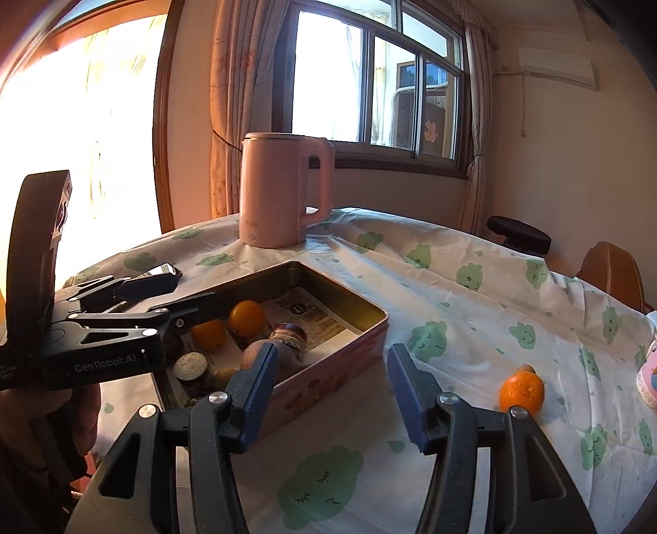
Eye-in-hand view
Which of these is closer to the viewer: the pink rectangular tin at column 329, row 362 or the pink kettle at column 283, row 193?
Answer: pink rectangular tin
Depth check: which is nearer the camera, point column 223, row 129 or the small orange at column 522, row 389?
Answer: small orange at column 522, row 389
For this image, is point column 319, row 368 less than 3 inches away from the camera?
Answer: no
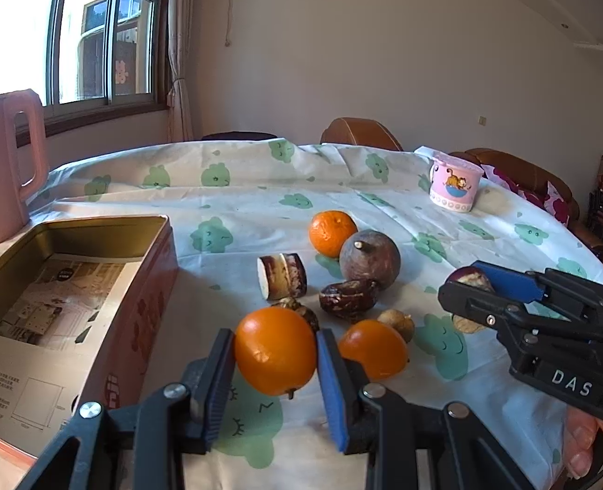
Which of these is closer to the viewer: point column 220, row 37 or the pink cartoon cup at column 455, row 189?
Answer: pink cartoon cup at column 455, row 189
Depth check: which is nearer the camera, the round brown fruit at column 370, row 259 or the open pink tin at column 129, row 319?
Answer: open pink tin
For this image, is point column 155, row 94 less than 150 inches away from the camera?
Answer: yes
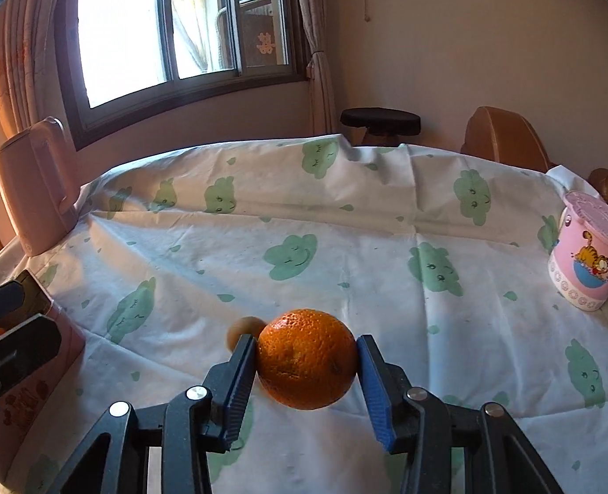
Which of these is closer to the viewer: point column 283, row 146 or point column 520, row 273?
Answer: point column 520, row 273
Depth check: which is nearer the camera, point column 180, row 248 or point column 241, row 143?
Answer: point column 180, row 248
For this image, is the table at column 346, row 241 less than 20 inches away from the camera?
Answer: yes
